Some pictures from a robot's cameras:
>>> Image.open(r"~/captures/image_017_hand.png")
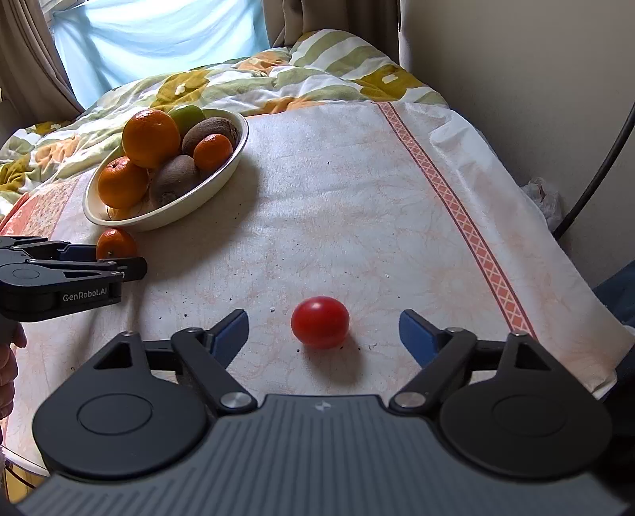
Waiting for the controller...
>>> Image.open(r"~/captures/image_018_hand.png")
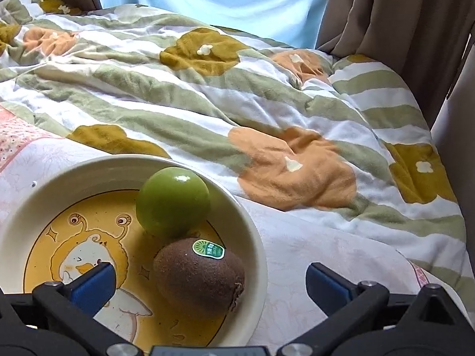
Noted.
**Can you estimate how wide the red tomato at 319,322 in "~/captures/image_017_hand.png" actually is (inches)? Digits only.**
1.3

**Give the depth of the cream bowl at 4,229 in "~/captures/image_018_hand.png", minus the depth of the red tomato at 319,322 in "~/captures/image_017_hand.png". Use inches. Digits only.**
1.2

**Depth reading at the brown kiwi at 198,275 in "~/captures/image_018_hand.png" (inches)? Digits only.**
7.0

